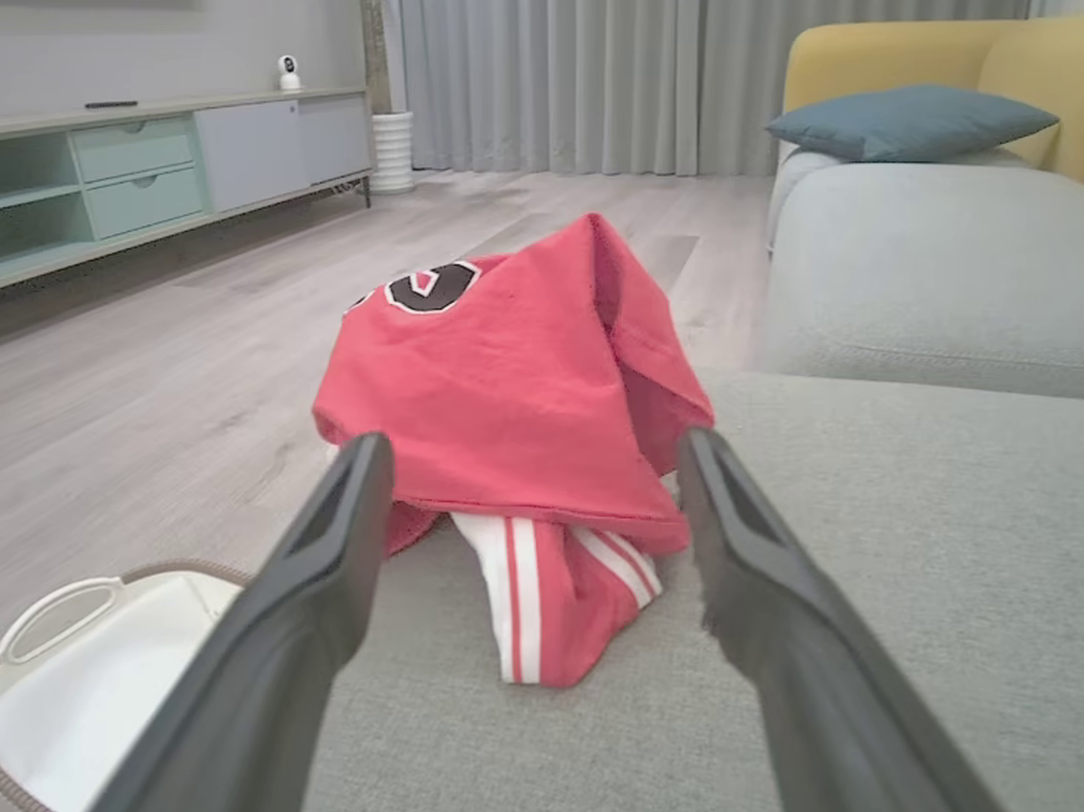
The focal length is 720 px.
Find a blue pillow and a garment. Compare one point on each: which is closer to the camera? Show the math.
Blue pillow: at (912, 125), depth ~ 157.7 cm
Garment: at (507, 360), depth ~ 31.6 cm
Compare the depths: 31.6 < 157.7
Closer to the camera: garment
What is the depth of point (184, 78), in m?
2.550
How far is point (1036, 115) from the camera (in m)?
1.585
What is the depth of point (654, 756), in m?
0.249
